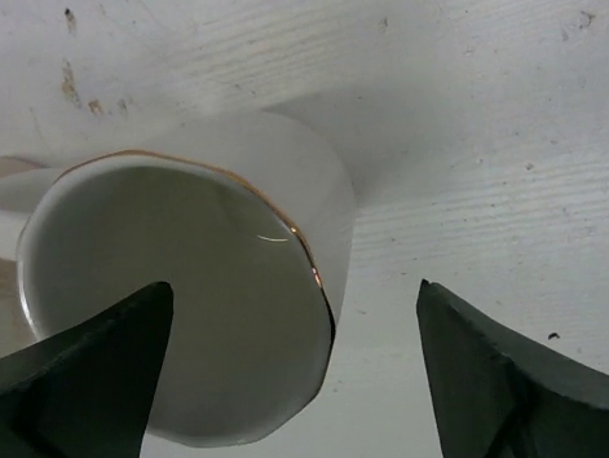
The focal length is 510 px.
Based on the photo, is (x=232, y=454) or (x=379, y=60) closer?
(x=379, y=60)

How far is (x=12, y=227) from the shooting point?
13.8 cm

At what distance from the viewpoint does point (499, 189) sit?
21.0 centimetres

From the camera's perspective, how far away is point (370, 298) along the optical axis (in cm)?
24.0

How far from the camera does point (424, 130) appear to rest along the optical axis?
0.683 feet

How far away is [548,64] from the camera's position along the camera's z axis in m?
0.190

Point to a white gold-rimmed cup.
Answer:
(155, 252)

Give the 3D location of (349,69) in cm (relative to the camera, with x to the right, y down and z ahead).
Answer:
(1.9, -6.5, 20.6)

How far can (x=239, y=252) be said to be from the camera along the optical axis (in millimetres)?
218

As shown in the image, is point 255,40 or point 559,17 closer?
point 559,17

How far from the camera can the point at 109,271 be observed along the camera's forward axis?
0.151 m

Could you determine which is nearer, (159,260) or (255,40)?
(159,260)

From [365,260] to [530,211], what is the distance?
7.5 centimetres

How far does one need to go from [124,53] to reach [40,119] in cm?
5.7

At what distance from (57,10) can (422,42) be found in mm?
158

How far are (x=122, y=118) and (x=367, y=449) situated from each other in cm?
21.2

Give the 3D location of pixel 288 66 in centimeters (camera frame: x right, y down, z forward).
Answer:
(-0.6, -6.8, 21.0)

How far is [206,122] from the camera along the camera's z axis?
22.6 cm

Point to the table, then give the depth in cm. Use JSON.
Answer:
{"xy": [517, 71], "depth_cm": 19.3}
